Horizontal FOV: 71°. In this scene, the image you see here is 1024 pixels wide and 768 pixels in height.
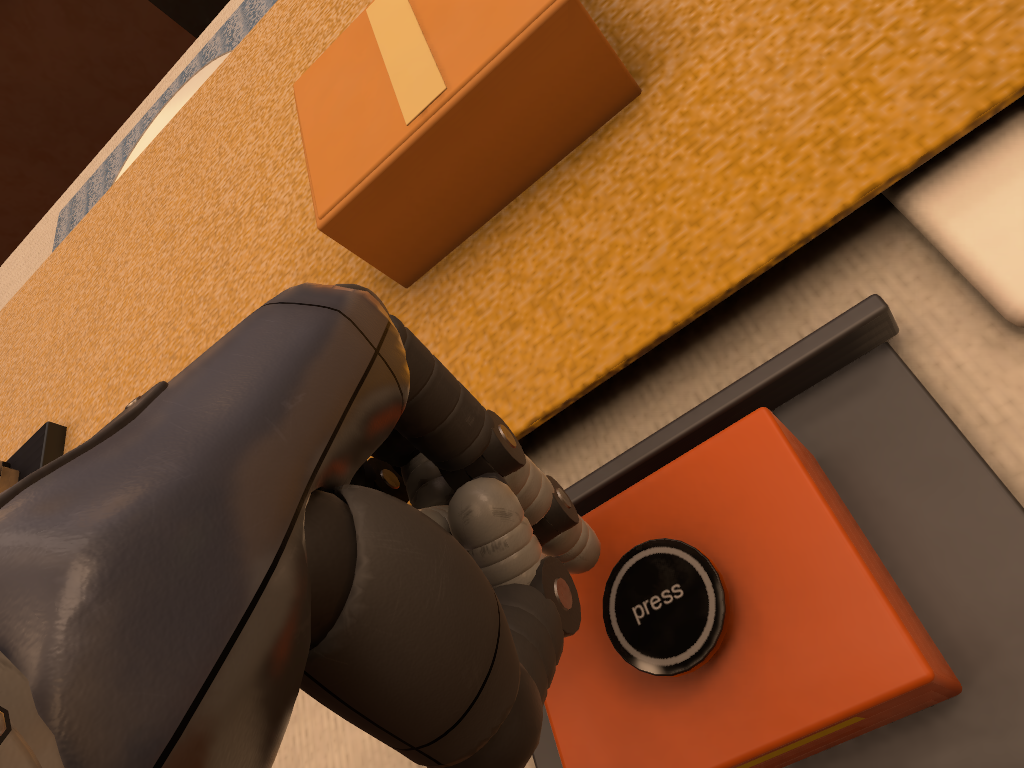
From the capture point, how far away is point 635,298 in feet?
0.932

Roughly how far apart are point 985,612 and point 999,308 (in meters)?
0.092

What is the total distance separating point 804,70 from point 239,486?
273 millimetres

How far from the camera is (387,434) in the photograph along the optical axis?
12.8 centimetres

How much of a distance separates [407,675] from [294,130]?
511 mm

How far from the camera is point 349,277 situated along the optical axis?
41.4cm

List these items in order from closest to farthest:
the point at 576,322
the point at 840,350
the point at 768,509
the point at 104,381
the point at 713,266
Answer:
the point at 768,509
the point at 840,350
the point at 713,266
the point at 576,322
the point at 104,381

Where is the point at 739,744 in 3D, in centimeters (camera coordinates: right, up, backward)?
(5.6, -8.9, -17.9)

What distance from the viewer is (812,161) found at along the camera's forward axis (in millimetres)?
259

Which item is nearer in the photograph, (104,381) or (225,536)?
(225,536)

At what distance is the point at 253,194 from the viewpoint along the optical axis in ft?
1.752

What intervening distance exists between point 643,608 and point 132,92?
198.6cm

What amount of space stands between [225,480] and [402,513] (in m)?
0.027

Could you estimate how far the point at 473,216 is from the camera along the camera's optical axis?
353mm

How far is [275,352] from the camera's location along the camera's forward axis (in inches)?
4.38

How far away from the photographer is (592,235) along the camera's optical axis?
31.1 cm

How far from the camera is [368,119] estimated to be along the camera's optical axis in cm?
33.9

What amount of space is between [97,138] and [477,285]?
6.178 feet

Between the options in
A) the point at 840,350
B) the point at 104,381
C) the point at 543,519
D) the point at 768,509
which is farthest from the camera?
the point at 104,381

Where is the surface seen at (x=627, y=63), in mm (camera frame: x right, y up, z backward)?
(54, 150, -339)

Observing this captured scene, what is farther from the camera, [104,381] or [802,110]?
[104,381]

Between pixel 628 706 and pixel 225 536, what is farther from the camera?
pixel 628 706

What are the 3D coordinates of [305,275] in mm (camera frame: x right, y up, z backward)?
(-127, 67, -444)
